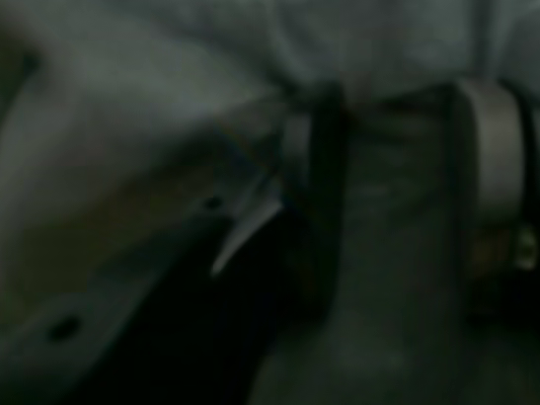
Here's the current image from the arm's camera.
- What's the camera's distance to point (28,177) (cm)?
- Approximately 13.5 centimetres
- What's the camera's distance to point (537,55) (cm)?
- Approximately 10.2 centimetres
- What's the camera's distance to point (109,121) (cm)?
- Approximately 12.4 centimetres
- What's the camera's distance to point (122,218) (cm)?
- Approximately 13.3 centimetres
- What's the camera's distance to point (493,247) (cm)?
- Approximately 8.7 centimetres
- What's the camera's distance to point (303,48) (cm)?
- Approximately 11.4 centimetres
